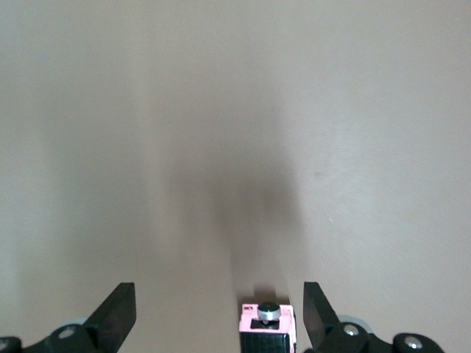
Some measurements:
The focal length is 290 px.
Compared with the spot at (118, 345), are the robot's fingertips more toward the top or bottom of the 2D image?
The robot's fingertips are closer to the top edge than the spot at (118, 345).
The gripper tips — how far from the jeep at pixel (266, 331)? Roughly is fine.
I'd put it at 10 cm.
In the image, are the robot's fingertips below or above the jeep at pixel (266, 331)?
The robot's fingertips appear above the jeep at pixel (266, 331) in the image.
